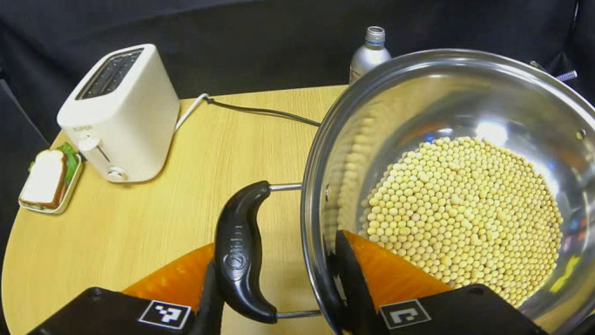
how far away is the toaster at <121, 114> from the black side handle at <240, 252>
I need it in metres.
0.288 metres
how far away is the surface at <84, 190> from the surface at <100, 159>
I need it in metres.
0.110 metres
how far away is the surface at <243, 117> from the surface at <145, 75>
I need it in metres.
0.191 metres
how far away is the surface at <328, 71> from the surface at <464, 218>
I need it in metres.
0.523 metres
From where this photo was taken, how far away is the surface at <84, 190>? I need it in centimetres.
37.3 centimetres
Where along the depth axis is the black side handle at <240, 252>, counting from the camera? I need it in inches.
4.6 inches
